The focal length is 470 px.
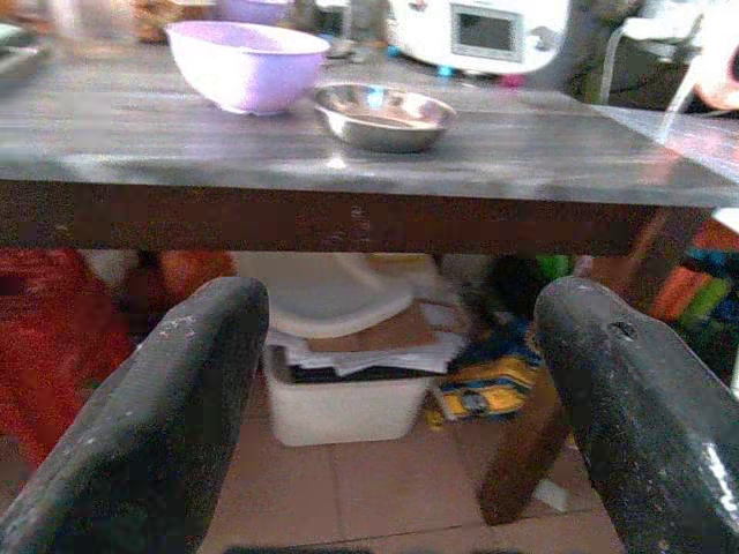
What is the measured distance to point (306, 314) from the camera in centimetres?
82.4

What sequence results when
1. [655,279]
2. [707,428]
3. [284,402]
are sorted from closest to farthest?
[707,428] → [655,279] → [284,402]

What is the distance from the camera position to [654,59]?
0.81 m

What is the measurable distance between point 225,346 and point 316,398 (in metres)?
0.80

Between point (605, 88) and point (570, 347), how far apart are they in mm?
1005

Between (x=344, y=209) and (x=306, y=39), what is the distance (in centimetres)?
19.9

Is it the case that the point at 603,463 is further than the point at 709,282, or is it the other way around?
the point at 709,282

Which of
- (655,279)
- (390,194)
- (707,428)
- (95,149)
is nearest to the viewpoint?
(707,428)

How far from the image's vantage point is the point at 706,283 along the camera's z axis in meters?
0.92

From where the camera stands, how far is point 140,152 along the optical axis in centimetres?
33.3

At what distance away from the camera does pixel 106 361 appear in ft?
2.19

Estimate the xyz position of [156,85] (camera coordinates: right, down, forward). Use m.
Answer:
(-0.217, -0.190, 0.472)

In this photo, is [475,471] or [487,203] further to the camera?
[475,471]

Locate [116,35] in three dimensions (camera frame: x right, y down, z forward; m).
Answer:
(-0.299, -0.280, 0.547)

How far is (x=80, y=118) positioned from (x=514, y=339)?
2.806 ft

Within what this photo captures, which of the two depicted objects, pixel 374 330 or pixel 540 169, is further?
pixel 374 330

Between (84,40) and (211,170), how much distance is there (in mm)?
342

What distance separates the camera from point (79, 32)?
52.4 centimetres

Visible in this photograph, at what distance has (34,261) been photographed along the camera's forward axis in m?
0.59

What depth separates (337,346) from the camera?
815mm

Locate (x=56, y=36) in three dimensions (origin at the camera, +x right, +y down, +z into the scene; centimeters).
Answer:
(-36.9, -27.9, 54.8)

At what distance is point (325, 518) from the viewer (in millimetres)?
838

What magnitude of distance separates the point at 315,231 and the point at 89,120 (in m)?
0.20
